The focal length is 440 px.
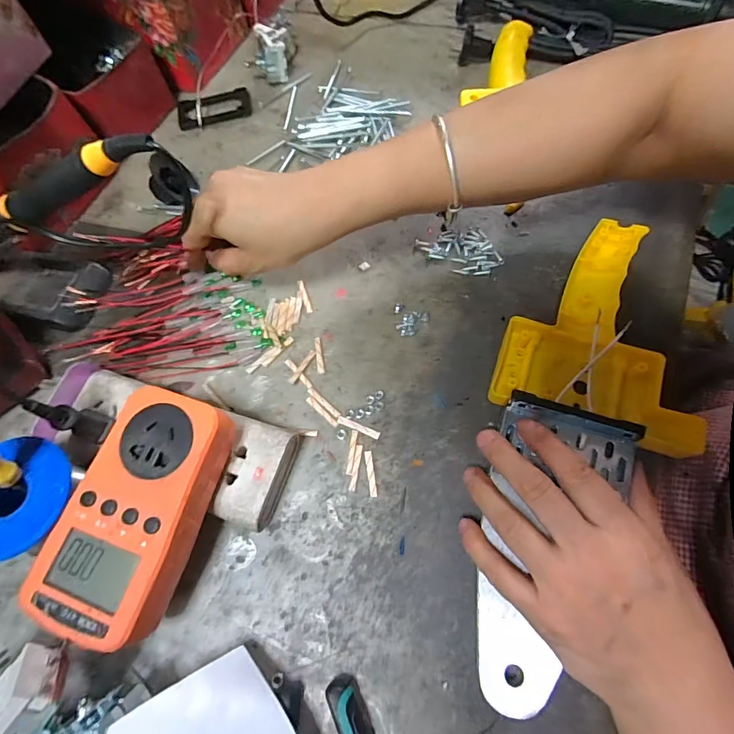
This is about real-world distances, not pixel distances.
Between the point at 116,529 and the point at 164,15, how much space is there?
467mm

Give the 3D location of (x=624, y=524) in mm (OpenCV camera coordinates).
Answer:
(126, 77, 215)

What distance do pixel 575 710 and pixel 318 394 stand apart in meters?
0.23

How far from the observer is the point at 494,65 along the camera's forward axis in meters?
0.44

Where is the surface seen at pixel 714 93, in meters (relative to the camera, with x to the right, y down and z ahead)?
(0.196, -0.154, 0.246)

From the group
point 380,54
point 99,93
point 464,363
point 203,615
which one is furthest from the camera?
point 380,54

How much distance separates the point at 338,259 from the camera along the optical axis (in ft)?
1.21

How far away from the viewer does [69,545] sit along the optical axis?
0.23 metres

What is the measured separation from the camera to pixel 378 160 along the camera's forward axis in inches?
10.90

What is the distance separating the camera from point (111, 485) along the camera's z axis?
237mm

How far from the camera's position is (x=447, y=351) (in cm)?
32.4

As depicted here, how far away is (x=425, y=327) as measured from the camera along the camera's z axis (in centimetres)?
33.5

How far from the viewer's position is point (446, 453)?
0.959 ft

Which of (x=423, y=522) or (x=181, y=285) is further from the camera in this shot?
(x=181, y=285)

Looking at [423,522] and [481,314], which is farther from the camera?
[481,314]

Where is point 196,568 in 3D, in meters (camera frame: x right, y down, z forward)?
(-0.106, 0.125, 0.272)

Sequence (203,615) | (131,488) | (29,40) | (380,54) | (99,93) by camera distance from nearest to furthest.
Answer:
(131,488), (203,615), (29,40), (99,93), (380,54)

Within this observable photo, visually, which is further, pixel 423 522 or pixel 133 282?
pixel 133 282

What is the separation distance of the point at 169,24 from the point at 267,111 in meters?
0.12

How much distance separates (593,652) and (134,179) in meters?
0.51

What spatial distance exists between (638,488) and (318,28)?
0.57m

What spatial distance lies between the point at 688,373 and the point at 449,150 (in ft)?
1.32

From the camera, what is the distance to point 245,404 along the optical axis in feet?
1.05
